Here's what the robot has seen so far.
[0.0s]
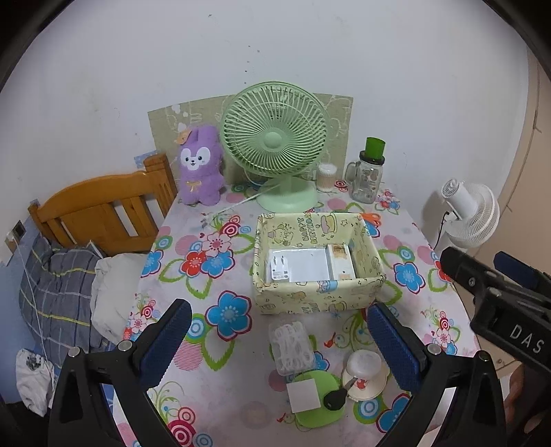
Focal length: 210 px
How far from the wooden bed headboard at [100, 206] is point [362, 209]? 93.1 centimeters.
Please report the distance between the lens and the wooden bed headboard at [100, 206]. 60.2 centimeters.
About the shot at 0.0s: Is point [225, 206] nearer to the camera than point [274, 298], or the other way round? Point [274, 298].
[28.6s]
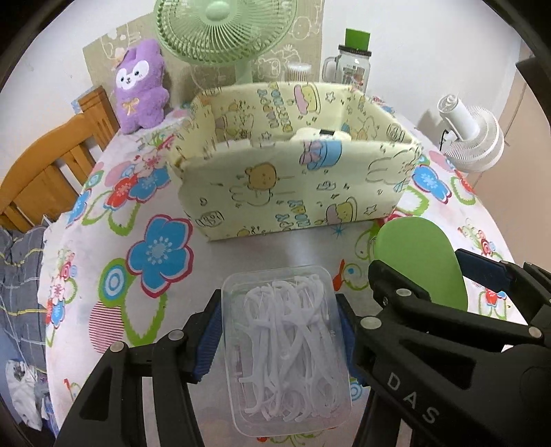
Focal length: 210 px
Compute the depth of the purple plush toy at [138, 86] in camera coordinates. 27.5 centimeters.
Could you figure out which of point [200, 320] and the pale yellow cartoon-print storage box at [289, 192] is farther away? The pale yellow cartoon-print storage box at [289, 192].
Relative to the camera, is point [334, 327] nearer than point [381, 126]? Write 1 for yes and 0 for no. 1
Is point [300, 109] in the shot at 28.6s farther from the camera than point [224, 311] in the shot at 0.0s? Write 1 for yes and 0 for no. 0
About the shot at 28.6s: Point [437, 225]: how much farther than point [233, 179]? 8.0 centimeters.
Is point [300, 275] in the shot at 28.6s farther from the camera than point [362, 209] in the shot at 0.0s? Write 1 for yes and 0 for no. 0
